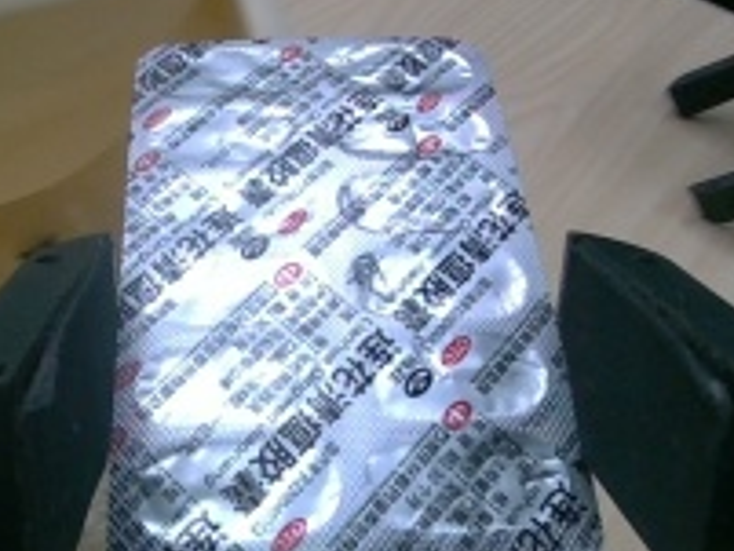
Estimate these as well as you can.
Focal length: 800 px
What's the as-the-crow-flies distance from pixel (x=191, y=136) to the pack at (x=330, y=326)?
~36 mm
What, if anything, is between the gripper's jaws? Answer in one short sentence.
A silver foil blister pack is between the jaws.
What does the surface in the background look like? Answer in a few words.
Light brown wood grain
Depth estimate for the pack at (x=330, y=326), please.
Maybe 96 mm.
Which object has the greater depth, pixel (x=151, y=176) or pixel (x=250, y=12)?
It's pixel (x=250, y=12).
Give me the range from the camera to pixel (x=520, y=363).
That's 98 mm.
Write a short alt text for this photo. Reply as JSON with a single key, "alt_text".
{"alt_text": "A silver foil blister pack printed with black Chinese characters and small red ovals, between two dark gripper jaws."}
